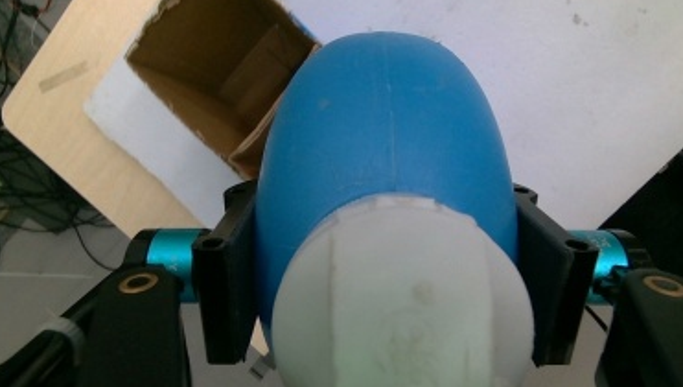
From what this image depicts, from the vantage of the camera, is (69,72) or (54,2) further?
(54,2)

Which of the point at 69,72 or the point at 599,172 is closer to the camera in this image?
the point at 599,172

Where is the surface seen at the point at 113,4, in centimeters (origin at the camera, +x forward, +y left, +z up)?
(44.7, 25.6, 21.2)

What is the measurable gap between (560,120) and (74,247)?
4.423 ft

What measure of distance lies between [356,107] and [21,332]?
165.1 cm

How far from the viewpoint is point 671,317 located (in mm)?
62

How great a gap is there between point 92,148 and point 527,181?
49.3cm

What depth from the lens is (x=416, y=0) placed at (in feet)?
1.311

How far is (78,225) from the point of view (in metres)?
1.208

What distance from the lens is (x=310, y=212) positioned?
3.13 inches

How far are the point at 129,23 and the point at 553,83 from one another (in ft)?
1.505

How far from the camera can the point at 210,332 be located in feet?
0.264

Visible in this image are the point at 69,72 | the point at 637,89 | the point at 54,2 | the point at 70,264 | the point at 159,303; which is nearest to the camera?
the point at 159,303

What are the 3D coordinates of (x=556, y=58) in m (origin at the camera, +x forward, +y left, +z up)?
(0.393, -0.212, 0.133)

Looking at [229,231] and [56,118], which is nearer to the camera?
[229,231]

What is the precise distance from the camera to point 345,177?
79 mm

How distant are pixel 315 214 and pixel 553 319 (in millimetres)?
52

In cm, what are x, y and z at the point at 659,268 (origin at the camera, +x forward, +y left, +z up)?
(51.3, -41.3, -9.7)

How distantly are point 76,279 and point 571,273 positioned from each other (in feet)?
4.833

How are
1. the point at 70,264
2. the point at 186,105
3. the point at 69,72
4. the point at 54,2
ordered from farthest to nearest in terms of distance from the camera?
the point at 70,264 > the point at 54,2 > the point at 69,72 > the point at 186,105

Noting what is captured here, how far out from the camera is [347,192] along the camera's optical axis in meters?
0.078

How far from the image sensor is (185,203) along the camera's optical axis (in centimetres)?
45.4

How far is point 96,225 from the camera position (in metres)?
1.204
